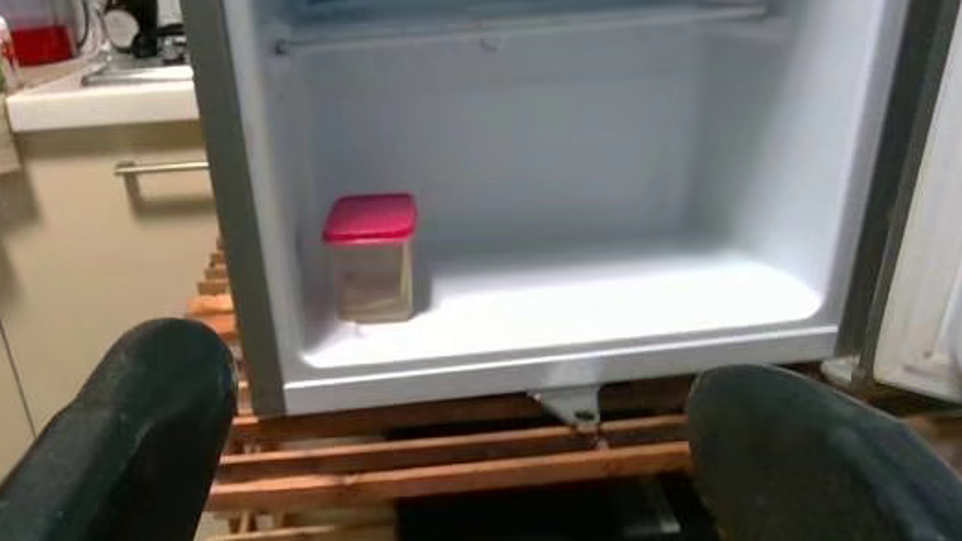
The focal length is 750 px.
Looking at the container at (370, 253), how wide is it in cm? 5.4 centimeters
